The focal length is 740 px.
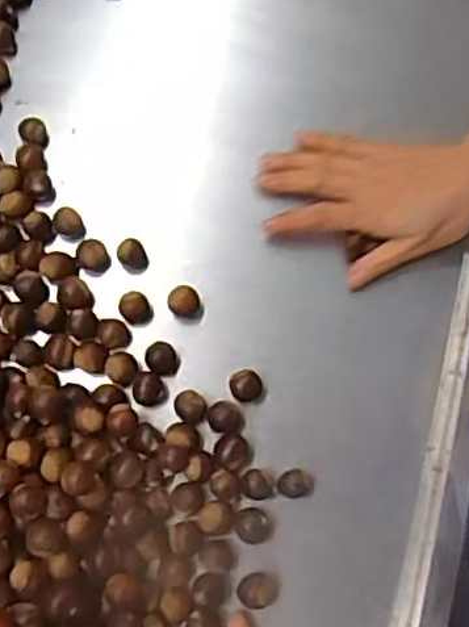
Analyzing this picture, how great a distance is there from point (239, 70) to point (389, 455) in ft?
1.03

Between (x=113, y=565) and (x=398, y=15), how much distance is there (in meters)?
0.47

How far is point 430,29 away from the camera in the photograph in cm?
59.2

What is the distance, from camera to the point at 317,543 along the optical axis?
513 millimetres

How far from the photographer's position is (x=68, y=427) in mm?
492

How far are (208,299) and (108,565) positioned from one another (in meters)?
0.20

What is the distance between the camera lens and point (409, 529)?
1.695 ft

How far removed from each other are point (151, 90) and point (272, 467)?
30.6cm

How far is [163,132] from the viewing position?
575 mm

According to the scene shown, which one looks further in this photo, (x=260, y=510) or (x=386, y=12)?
(x=386, y=12)

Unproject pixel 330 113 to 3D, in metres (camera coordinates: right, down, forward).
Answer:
(0.074, -0.156, 0.580)

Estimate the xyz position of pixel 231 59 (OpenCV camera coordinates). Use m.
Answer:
(-0.003, -0.202, 0.586)

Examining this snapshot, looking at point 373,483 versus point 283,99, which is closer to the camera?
point 373,483

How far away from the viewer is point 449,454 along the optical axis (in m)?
0.52

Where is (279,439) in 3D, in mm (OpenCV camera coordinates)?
(30, 88, 524)

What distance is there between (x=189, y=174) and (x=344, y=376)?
0.634 ft

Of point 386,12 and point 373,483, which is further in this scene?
point 386,12

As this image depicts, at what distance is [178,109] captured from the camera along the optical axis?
1.900ft

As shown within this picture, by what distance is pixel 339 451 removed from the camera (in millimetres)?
525

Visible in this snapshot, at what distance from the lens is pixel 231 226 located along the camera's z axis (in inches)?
22.07

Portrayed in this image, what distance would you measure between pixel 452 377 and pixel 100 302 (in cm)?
25.9
